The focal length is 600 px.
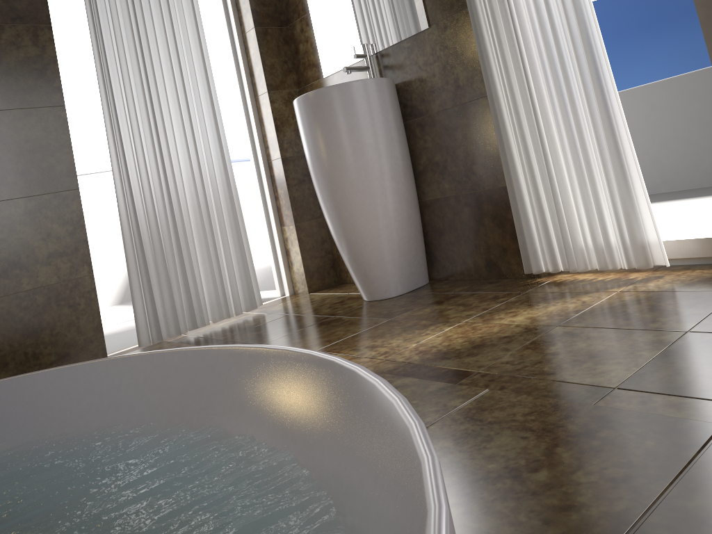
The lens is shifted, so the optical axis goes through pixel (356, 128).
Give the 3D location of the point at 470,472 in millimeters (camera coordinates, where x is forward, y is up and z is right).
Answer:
(682, -390, 130)

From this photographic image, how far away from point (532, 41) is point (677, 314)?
1.04 metres

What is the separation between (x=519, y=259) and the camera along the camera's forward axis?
2.31m

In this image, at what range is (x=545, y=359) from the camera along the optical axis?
1.36m

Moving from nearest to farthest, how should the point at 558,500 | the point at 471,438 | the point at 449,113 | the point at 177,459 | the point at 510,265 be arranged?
the point at 558,500, the point at 471,438, the point at 177,459, the point at 510,265, the point at 449,113

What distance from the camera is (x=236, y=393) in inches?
44.6

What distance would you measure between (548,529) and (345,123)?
1.93 m

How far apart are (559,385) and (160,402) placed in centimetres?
81

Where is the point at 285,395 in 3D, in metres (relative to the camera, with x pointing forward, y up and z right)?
(1.02, -0.45, -0.12)

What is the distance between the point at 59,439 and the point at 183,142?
5.34 ft

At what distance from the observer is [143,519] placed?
2.73 feet

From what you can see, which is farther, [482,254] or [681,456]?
[482,254]

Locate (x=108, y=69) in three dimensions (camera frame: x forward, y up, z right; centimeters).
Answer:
(263, 26, -108)

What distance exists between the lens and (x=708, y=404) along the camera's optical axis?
98 cm

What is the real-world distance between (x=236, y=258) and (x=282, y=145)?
0.65m

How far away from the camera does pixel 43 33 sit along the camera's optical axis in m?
2.54

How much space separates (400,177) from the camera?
97.9 inches

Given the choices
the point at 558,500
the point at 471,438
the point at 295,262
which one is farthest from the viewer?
the point at 295,262

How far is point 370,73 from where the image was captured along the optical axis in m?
2.78

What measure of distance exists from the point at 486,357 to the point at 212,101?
1.89 m

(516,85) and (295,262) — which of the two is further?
(295,262)

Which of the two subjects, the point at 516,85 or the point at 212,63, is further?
the point at 212,63

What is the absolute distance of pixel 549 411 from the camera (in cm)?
80
